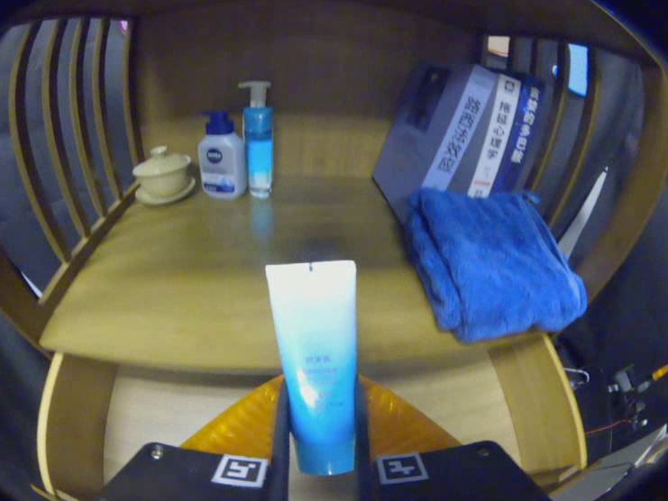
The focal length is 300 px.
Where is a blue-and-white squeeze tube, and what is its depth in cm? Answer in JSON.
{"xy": [314, 358], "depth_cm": 10.8}
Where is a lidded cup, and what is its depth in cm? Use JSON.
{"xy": [161, 173], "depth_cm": 31.7}
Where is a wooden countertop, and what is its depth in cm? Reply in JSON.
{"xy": [192, 285], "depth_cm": 25.1}
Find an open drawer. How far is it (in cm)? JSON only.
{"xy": [145, 406], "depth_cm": 25.5}
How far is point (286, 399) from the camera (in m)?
0.113
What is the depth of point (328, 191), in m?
0.421
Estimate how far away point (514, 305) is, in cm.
20.5
